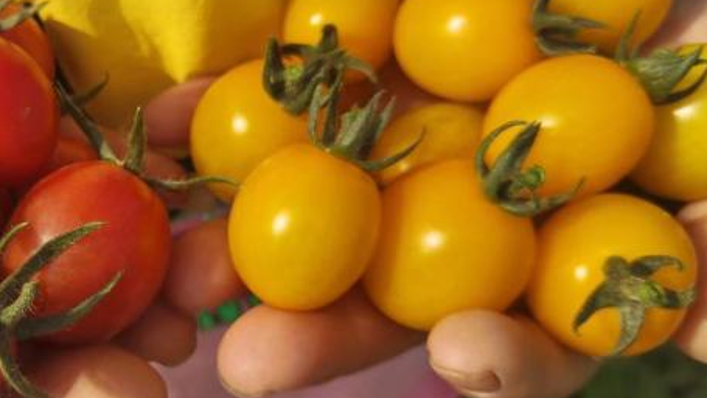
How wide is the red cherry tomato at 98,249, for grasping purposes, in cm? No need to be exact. 3cm
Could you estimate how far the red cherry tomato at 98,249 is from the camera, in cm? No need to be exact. 24cm
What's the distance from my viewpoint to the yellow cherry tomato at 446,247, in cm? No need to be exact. 25cm
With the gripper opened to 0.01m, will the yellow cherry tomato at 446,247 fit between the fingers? No
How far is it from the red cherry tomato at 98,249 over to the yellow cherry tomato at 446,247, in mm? 53mm
